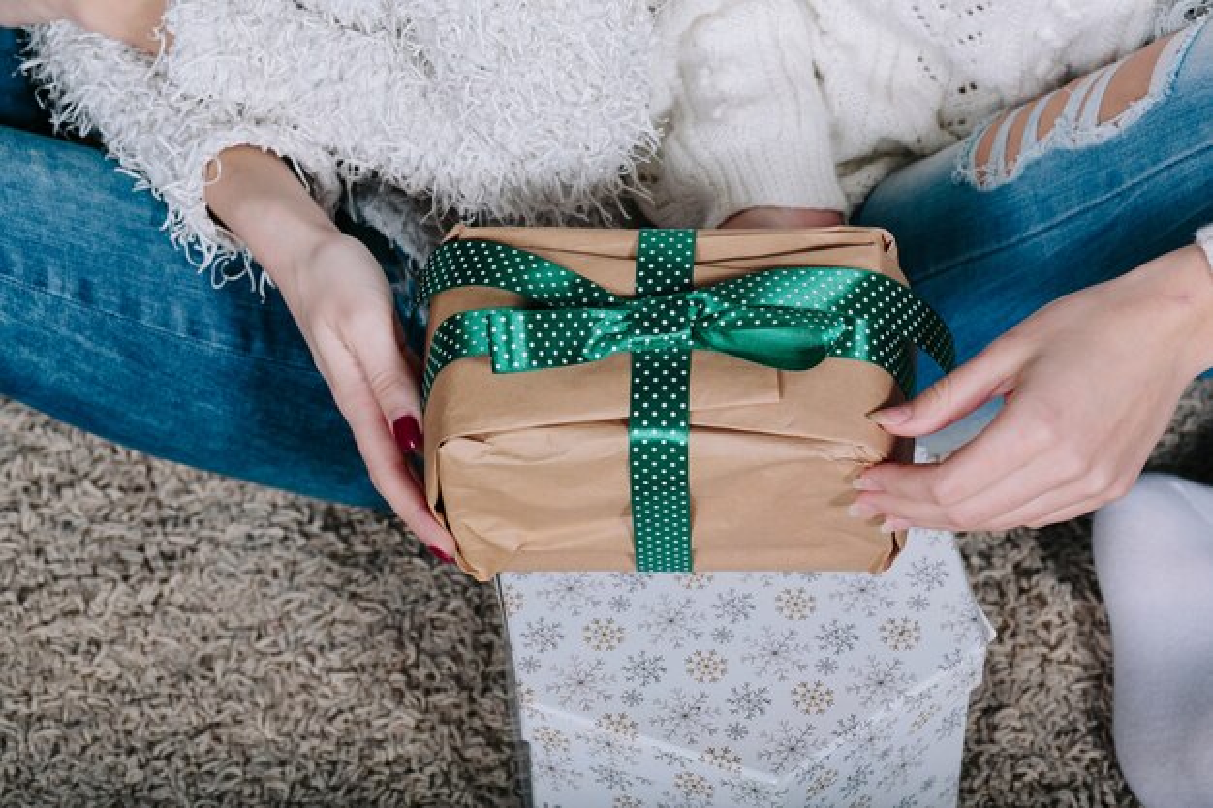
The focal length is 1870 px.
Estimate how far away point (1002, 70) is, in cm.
97.7
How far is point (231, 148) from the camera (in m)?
0.958
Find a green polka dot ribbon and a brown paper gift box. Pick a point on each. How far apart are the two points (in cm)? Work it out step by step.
Green polka dot ribbon: pixel (669, 341), depth ≈ 80.2 cm
Brown paper gift box: pixel (739, 435), depth ≈ 79.8 cm
Difference across the image ≈ 5.0 cm
Depth difference = 80.2 - 79.8 = 0.4 cm
Straight-line distance = √(difference across the image² + depth difference²) = √(5.0² + 0.4²) = 5.0 cm
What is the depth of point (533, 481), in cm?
81.5
